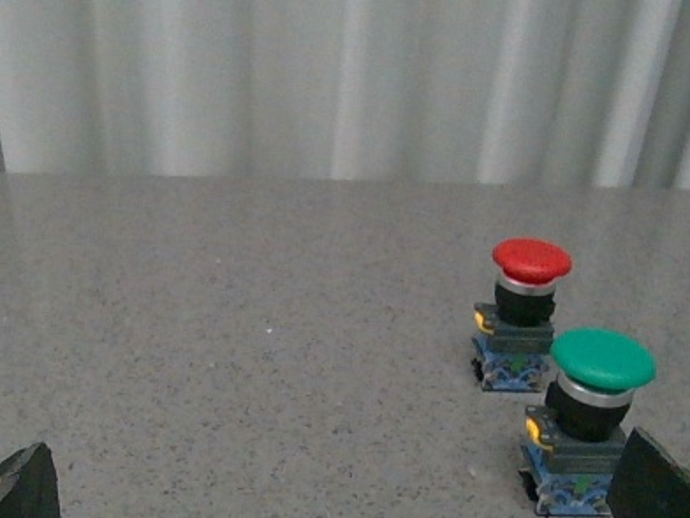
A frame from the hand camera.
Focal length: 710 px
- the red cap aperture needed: 3.6 centimeters.
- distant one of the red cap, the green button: The red cap.
